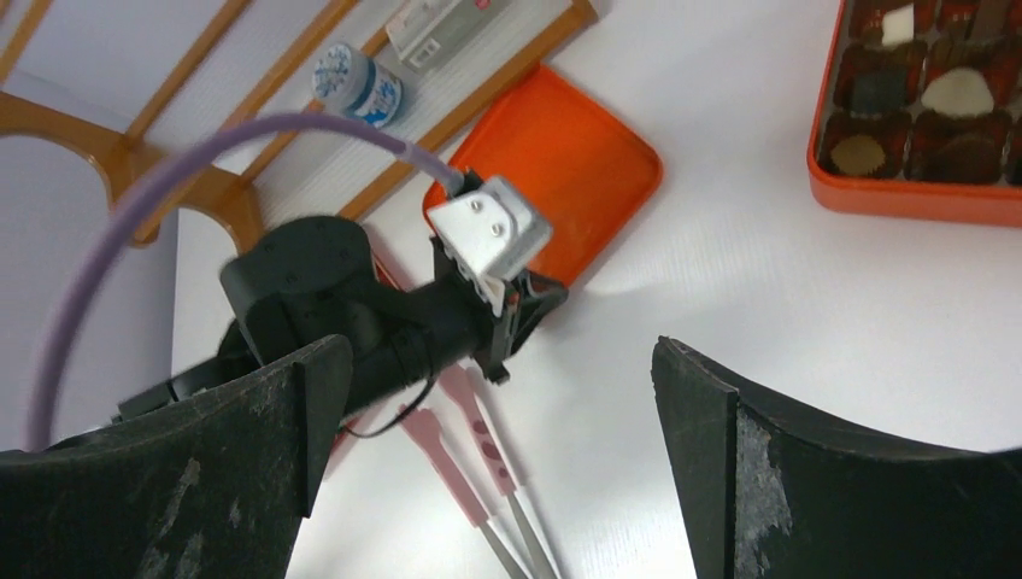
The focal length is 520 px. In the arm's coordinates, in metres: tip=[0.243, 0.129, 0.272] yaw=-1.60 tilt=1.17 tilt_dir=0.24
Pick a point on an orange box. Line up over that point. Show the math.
Orange box: pixel (914, 132)
Going straight down, the gripper lands at: (710, 383)
Error right in the picture ≈ 0.133 m
Error up in the picture ≈ 0.138 m
Picture right, in the arm's axes = (cos(yaw), sin(yaw)) = (cos(-1.60), sin(-1.60)) = (-0.029, -1.000)
Picture up, in the arm's axes = (-sin(yaw), cos(yaw)) = (1.000, -0.029)
Move = error right × picture right + error up × picture up = 0.133 × (-0.029, -1.000) + 0.138 × (1.000, -0.029) = (0.134, -0.137) m
Target = tip + move = (0.243, 0.129) + (0.134, -0.137) = (0.377, -0.008) m
Distance to move = √(0.134² + (-0.137)²) = 0.192 m
Already lined up (within 0.02 m)? 0.192 ≥ 0.02, so no
